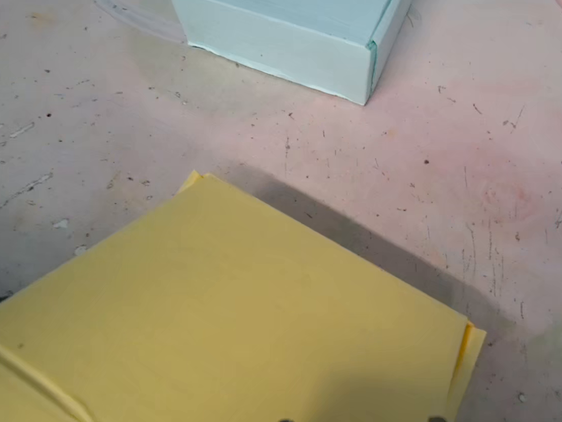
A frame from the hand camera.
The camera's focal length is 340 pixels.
- Work out how far point (378, 278) is from point (213, 39). (in inches) Digits only.
= 8.7
- Can you tell how far point (295, 108) is from the camera in inches? Digits only.
= 10.3
- If I drew a straight line from point (319, 15) to point (295, 108), how long would it be in inches? Digits only.
= 2.3
- depth of point (235, 108)
(in inches) Digits only.
= 10.6
- how far between point (235, 108) and point (3, 137)
(in inches) Digits only.
= 6.2
- Guess how far point (378, 278) is from the lens. (in inches) Digits only.
= 5.8
- Point (546, 144) — depth in inches? Digits only.
= 8.3
- Which is the more faraway one, point (319, 15) or point (3, 137)?
= point (3, 137)
